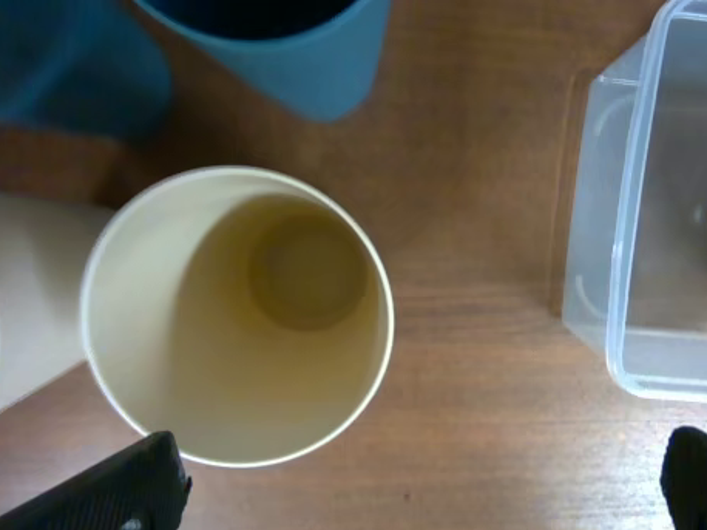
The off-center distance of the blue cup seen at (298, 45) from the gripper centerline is 3.6 cm left.
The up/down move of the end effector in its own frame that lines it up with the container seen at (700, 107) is 3.0 cm up.
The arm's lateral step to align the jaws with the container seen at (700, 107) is 17.5 cm right.
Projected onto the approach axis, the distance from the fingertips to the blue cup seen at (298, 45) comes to 8.5 cm.
